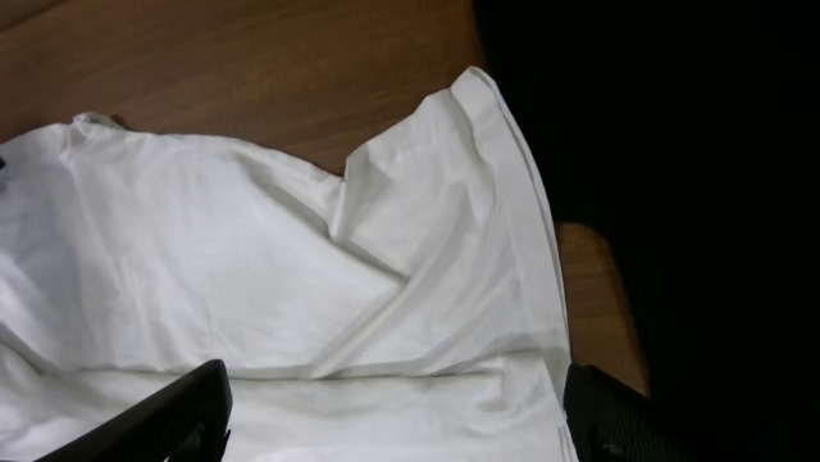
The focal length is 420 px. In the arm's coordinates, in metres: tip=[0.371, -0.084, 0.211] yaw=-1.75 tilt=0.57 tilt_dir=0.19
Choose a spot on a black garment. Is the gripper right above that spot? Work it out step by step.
Black garment: pixel (661, 91)
Going straight down, the gripper lands at: (474, 305)
Offset right in the image ≈ 0.129 m
Offset up in the image ≈ 0.147 m
Image right, in the arm's axes = (cos(yaw), sin(yaw)) = (cos(-1.75), sin(-1.75)) = (-0.178, -0.984)
Image up, in the arm's axes = (-sin(yaw), cos(yaw)) = (0.984, -0.178)
Move = offset right × image right + offset up × image up = 0.129 × (-0.178, -0.984) + 0.147 × (0.984, -0.178) = (0.122, -0.153) m
New position = tip + move = (0.371, -0.084) + (0.122, -0.153) = (0.493, -0.237) m
Length of the move = √(0.122² + (-0.153)²) = 0.196 m
Lined up (within 0.02 m)? 0.196 ≥ 0.02, so no
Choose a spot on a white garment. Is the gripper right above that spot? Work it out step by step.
White garment: pixel (195, 250)
Going straight down, the gripper lands at: (474, 305)
Offset right in the image ≈ -0.253 m
Offset up in the image ≈ 0.041 m
Image right, in the arm's axes = (cos(yaw), sin(yaw)) = (cos(-1.75), sin(-1.75)) = (-0.178, -0.984)
Image up, in the arm's axes = (-sin(yaw), cos(yaw)) = (0.984, -0.178)
Move = offset right × image right + offset up × image up = -0.253 × (-0.178, -0.984) + 0.041 × (0.984, -0.178) = (0.085, 0.242) m
New position = tip + move = (0.371, -0.084) + (0.085, 0.242) = (0.456, 0.158) m
Length of the move = √(0.085² + 0.242²) = 0.256 m
Lined up (within 0.02 m)? 0.256 ≥ 0.02, so no
